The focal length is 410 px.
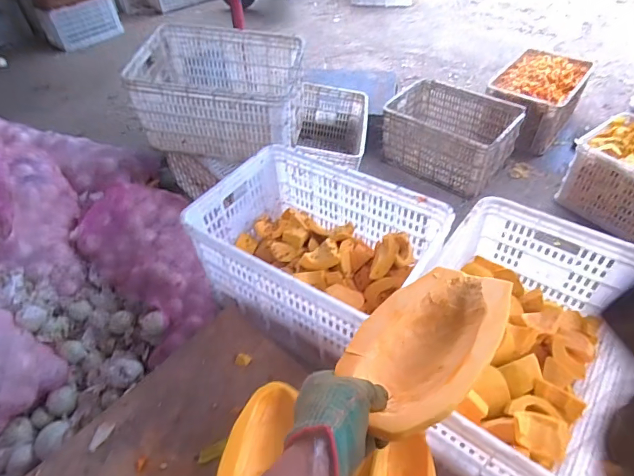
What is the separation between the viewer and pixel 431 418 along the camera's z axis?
1.149 feet

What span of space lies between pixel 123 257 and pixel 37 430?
1.750 feet

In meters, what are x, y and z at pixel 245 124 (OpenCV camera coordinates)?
(-0.226, -0.361, 1.293)

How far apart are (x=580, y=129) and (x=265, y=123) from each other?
1640mm

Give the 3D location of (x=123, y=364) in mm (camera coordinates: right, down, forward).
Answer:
(-536, 349, 1129)

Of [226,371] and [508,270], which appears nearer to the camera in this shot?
[226,371]

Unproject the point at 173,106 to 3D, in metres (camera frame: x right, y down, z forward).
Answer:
(-0.460, -0.421, 1.305)

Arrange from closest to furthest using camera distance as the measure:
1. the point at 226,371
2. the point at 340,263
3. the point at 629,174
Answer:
the point at 226,371
the point at 340,263
the point at 629,174

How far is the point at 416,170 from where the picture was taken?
1795 millimetres

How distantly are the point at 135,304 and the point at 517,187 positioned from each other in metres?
1.554

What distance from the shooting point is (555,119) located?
1.819 m

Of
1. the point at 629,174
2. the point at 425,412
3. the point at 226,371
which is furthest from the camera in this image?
the point at 629,174

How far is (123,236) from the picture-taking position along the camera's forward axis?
1367 millimetres

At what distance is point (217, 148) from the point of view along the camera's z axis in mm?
1390

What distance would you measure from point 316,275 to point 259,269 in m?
0.174

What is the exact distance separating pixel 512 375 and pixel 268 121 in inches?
37.19

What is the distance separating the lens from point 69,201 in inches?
57.72

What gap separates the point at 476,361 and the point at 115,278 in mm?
1261

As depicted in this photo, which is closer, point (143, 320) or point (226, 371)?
point (226, 371)

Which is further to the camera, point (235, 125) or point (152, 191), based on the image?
point (152, 191)

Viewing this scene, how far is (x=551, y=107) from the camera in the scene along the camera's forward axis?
5.799ft

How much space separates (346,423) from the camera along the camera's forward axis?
330mm

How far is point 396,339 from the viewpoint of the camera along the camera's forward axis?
444 millimetres
